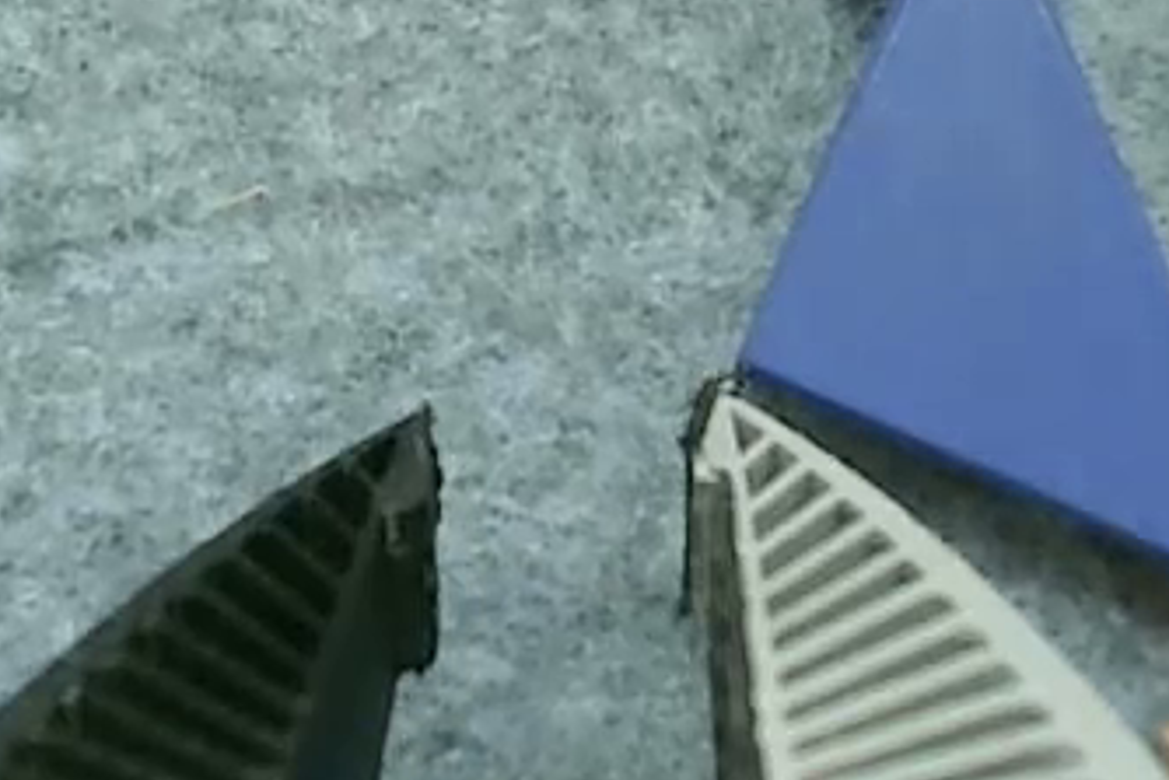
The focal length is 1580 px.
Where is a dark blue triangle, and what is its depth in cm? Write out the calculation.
Position in the image: (978, 299)
Endpoints: (780, 384), (1147, 219)
Apparent size = sqrt((1147 - 780)**2 + (384 - 219)**2) = 402 px
Real size ~ 3.1 cm
Depth = focal length * real size / apparent size = 1580 * 3.1 / 402 = 12.2 cm
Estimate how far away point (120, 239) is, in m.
0.145
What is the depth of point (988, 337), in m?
0.124
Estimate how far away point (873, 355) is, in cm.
12.5
